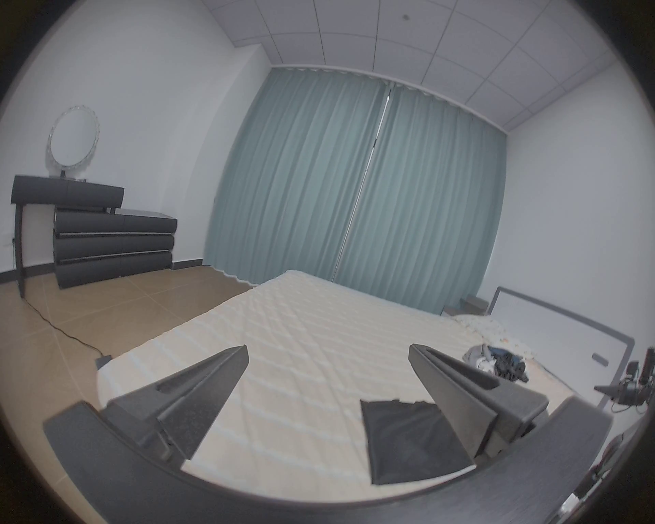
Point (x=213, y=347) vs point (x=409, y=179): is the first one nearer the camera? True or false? True
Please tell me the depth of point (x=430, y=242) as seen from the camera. 1.65 m
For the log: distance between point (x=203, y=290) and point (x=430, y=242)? 2.25 m
